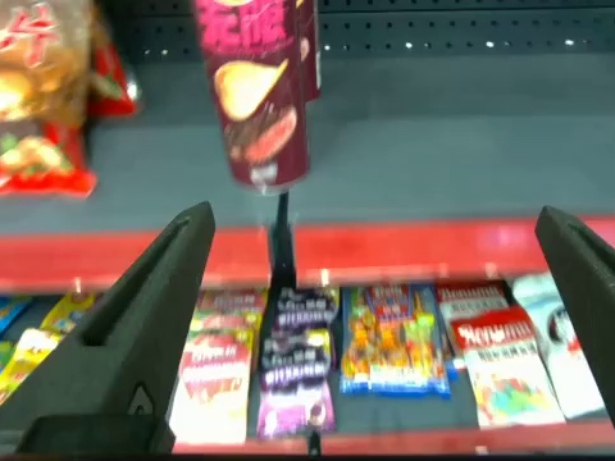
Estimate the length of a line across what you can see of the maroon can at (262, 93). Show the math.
Real size ≈ 5.8 cm
Opposite edges: (215, 98), (301, 89)
Size in the image = √((301 − 215)² + (98 − 89)²) = 86 px
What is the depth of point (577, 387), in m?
0.62
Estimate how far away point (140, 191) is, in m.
0.33
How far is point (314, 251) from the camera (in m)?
0.30
